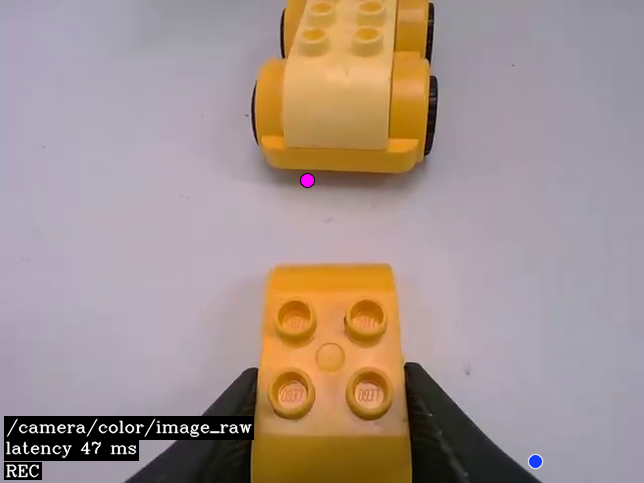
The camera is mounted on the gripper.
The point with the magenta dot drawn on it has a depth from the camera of fourteen centimetres.
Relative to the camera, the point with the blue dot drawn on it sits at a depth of nine centimetres.
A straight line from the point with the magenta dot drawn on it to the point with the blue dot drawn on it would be eleven centimetres long.
